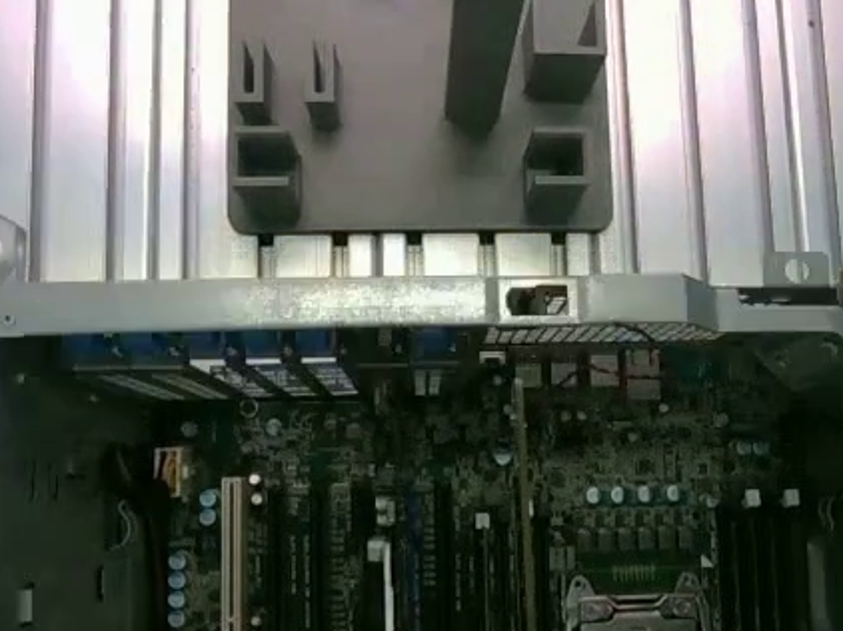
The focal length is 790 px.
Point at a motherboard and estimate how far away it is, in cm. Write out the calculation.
Location: (348, 606)
Opposite edges: (164, 606), (715, 556)
Span in the image = sqrt((715 - 164)^2 + (606 - 556)^2) = 553 px
True span: about 27.4 cm
Depth = focal length * true span / span in the image = 790 * 27.4 / 553 = 39.1 cm
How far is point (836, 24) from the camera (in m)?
0.465
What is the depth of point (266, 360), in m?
0.294
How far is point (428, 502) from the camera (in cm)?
39.8
